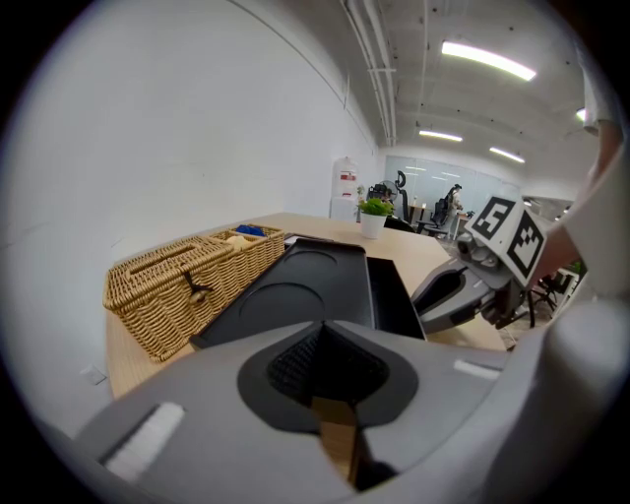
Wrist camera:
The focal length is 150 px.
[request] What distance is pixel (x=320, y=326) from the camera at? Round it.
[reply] approximately 0.10 m
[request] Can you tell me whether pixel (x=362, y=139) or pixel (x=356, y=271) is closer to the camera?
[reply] pixel (x=356, y=271)
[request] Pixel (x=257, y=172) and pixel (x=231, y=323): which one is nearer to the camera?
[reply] pixel (x=231, y=323)
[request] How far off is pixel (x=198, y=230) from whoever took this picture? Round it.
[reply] approximately 0.57 m
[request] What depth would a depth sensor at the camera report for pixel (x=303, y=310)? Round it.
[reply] approximately 0.14 m
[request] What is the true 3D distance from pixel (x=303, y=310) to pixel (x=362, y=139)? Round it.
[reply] approximately 3.28 m
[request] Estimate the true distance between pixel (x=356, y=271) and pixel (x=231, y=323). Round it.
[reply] approximately 0.17 m
